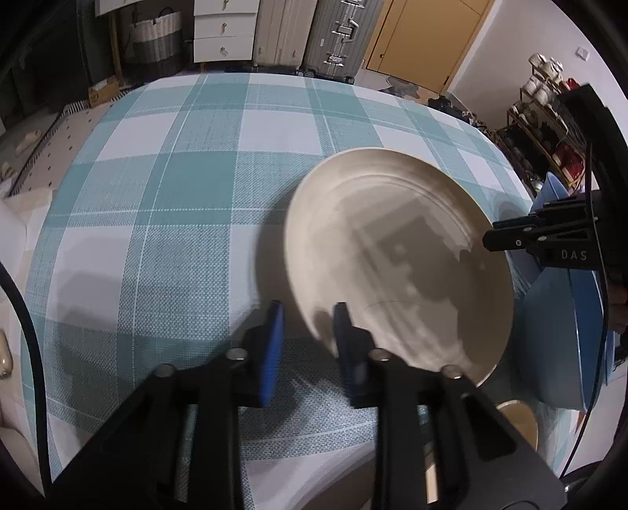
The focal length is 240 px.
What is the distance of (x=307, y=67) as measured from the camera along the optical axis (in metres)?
1.391

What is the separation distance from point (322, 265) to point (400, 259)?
0.234 feet

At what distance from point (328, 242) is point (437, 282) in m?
0.107

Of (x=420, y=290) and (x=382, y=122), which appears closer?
(x=420, y=290)

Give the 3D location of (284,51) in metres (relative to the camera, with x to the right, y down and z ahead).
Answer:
(-0.161, -1.345, 1.260)

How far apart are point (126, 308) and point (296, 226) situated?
14.0cm

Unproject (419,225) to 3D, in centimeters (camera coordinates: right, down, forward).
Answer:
(10.9, -2.0, 21.7)

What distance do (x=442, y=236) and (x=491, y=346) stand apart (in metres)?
0.121

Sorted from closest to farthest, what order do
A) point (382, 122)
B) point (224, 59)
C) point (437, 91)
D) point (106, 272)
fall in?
point (106, 272)
point (382, 122)
point (224, 59)
point (437, 91)

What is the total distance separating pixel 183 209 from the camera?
7.13 inches

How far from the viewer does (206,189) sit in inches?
7.67

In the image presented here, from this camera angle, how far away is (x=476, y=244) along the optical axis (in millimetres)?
215

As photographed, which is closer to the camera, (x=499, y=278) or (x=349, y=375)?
(x=349, y=375)

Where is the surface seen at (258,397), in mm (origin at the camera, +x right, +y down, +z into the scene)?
(-15, 47, 63)

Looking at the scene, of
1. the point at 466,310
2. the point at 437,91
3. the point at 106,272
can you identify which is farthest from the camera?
the point at 437,91

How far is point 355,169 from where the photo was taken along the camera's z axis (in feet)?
0.705

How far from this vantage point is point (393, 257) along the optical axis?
0.196m

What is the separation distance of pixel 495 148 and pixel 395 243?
1.712 feet

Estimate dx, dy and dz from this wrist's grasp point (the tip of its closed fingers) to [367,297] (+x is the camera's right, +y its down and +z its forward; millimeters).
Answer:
(45, 4, 44)

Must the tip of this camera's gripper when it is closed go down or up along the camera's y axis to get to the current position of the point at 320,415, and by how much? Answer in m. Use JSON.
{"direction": "down", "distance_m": 0.078}

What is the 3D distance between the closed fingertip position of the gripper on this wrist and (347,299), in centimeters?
4.9

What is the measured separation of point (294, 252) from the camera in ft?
0.521

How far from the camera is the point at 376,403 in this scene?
65mm

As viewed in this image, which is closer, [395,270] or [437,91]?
[395,270]

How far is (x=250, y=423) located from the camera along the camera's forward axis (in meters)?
0.120

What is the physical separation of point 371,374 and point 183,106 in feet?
1.131

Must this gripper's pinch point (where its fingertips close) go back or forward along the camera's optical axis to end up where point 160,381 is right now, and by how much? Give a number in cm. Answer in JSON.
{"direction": "back", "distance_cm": 7.3}
